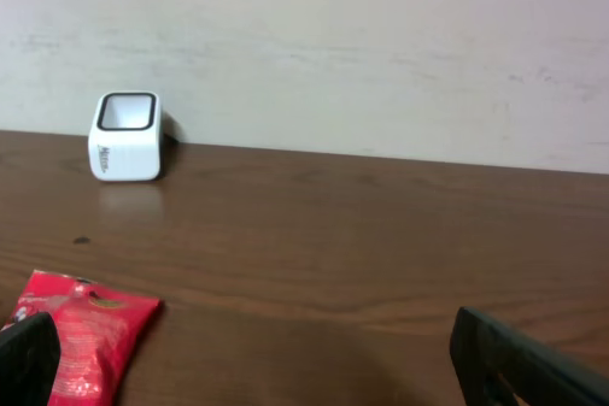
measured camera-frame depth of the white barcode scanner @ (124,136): 18.8 inches
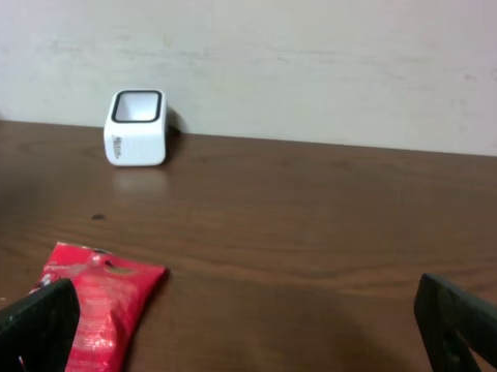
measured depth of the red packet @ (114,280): 10.7 inches
